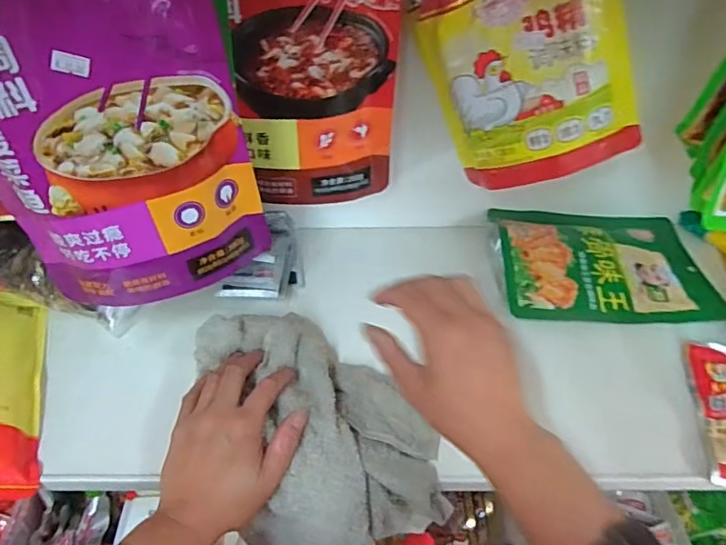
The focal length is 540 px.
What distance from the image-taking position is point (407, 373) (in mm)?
368

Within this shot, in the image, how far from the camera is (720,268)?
0.596 m

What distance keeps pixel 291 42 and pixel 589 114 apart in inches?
9.29

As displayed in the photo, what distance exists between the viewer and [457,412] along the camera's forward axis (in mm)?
350

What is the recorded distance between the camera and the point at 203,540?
1.202 ft

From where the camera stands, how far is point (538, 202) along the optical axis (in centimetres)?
60.9

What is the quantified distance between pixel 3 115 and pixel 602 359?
0.525 metres

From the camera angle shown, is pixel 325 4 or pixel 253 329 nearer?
pixel 325 4

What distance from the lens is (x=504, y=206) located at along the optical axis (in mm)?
615

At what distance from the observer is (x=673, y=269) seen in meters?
0.610

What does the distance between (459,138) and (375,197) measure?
15.3cm

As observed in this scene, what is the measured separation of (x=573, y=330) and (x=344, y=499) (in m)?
0.281

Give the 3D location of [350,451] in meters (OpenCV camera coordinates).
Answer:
(-0.012, 0.135, 0.415)

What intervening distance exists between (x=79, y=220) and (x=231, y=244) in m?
0.125

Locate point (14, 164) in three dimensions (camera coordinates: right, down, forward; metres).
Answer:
(-0.245, -0.076, 0.352)

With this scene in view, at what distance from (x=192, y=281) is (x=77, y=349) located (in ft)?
0.475

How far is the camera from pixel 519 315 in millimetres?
541

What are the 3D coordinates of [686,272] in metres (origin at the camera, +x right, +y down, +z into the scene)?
(0.338, -0.001, 0.603)

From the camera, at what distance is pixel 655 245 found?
62.9 cm

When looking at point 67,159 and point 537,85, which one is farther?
point 537,85

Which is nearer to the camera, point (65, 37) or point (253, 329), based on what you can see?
point (65, 37)

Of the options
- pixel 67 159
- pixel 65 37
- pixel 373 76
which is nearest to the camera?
pixel 65 37

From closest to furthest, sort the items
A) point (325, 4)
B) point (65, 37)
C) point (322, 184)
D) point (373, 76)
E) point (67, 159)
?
1. point (65, 37)
2. point (67, 159)
3. point (325, 4)
4. point (373, 76)
5. point (322, 184)
